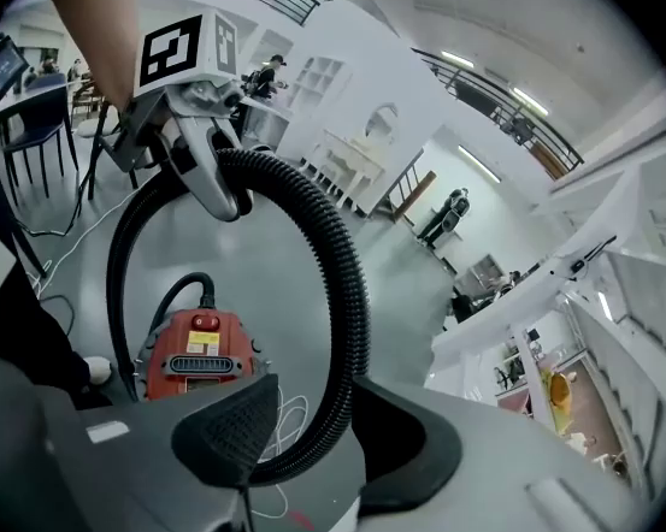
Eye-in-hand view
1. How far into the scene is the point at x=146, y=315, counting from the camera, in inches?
roughly 20 in
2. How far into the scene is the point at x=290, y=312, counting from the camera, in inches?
roughly 38 in
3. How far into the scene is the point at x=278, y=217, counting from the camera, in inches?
roughly 61 in
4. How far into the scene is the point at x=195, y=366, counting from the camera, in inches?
roughly 9 in
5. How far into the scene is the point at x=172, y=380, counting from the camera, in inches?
roughly 8 in
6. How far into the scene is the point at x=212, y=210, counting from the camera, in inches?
roughly 6 in
